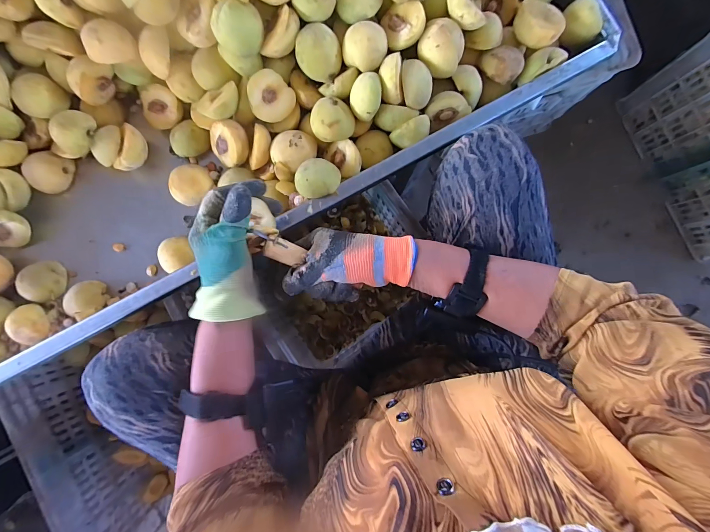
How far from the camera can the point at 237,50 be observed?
0.394 metres

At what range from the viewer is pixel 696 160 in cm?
80.7

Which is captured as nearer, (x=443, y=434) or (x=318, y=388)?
(x=443, y=434)

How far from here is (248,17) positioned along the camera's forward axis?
15.03 inches

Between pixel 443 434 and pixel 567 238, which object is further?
pixel 567 238

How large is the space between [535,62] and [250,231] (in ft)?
1.471

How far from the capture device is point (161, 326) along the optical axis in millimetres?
396

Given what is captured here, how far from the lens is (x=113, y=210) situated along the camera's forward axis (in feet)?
1.549

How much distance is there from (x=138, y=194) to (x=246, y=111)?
20.9 centimetres

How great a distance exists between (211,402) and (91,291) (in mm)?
276

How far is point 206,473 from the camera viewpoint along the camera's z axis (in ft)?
0.985

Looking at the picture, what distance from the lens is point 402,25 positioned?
401mm

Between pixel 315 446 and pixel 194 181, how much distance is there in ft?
1.294

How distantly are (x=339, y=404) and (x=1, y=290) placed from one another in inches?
19.38

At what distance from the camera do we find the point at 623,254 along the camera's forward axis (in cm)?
89.7

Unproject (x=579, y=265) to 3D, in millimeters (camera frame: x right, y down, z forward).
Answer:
(672, -1, 936)

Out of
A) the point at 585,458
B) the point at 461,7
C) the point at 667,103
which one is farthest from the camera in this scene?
the point at 667,103

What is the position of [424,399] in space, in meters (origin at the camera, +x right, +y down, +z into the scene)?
(0.067, 0.130, 0.305)

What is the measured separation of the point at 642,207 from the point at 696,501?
3.300 feet

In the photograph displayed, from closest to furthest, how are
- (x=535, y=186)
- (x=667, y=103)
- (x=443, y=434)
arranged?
(x=443, y=434) → (x=535, y=186) → (x=667, y=103)

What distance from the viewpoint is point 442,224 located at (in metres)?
0.390

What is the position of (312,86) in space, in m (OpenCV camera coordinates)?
(-0.061, -0.257, 0.446)

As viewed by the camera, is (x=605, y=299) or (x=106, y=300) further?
(x=106, y=300)
